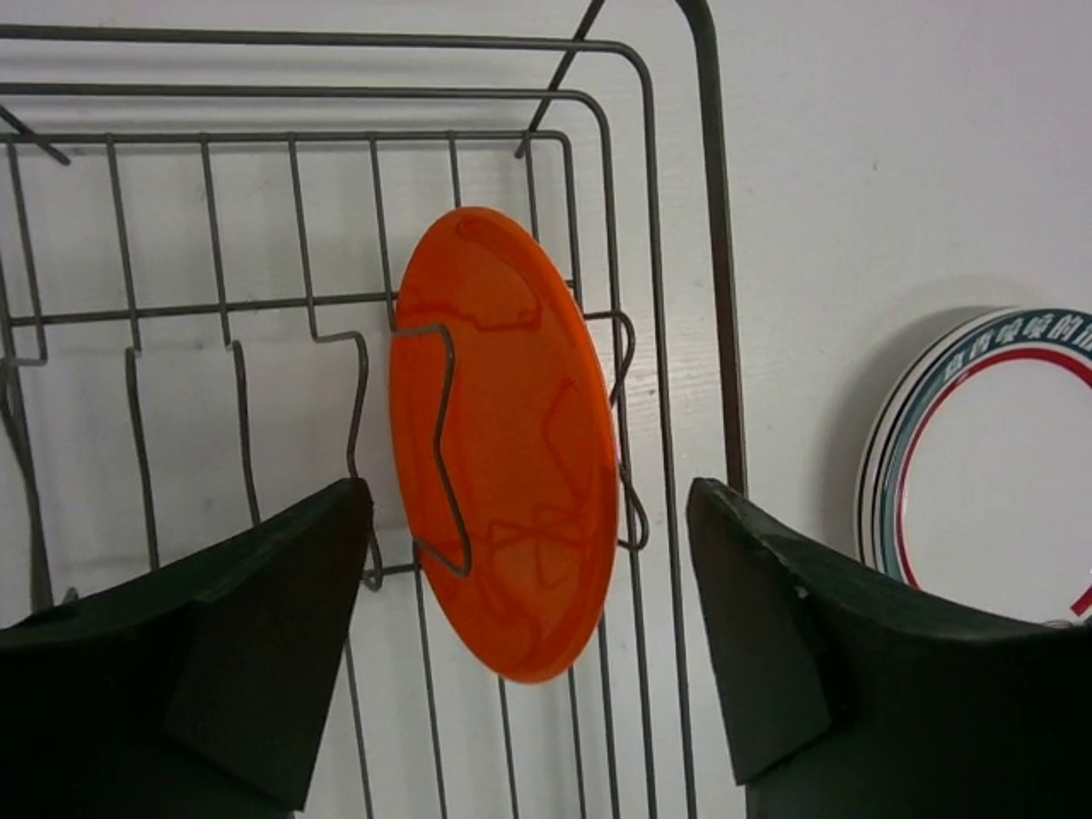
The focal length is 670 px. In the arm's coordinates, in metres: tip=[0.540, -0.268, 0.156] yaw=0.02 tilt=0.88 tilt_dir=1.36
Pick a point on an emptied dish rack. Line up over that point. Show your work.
Emptied dish rack: pixel (36, 149)
Where the gripper would land: (487, 467)
Gap right in the image ≈ -0.150 m
Gap up in the image ≈ 0.112 m
Image right, in the arm's axes = (cos(yaw), sin(yaw)) = (cos(0.02), sin(0.02)) = (1.000, 0.020)
Image up, in the arm's axes = (-sin(yaw), cos(yaw)) = (-0.020, 1.000)
Move = gap right × image right + gap up × image up = -0.150 × (1.000, 0.020) + 0.112 × (-0.020, 1.000) = (-0.152, 0.109) m
New position = tip + move = (0.540, -0.268) + (-0.152, 0.109) = (0.388, -0.159) m
Distance to move = √((-0.152)² + 0.109²) = 0.187 m
Already lined up (within 0.02 m)? 0.187 ≥ 0.02, so no
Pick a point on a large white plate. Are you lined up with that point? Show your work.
Large white plate: pixel (983, 473)
Where the gripper would land: (487, 467)
Gap right in the image ≈ 0.268 m
Gap up in the image ≈ -0.022 m
Image right, in the arm's axes = (cos(yaw), sin(yaw)) = (cos(0.02), sin(0.02)) = (1.000, 0.020)
Image up, in the arm's axes = (-sin(yaw), cos(yaw)) = (-0.020, 1.000)
Move = gap right × image right + gap up × image up = 0.268 × (1.000, 0.020) + (-0.022) × (-0.020, 1.000) = (0.268, -0.017) m
New position = tip + move = (0.540, -0.268) + (0.268, -0.017) = (0.808, -0.285) m
Distance to move = √(0.268² + (-0.017)²) = 0.269 m
Lined up (within 0.02 m)? 0.269 ≥ 0.02, so no
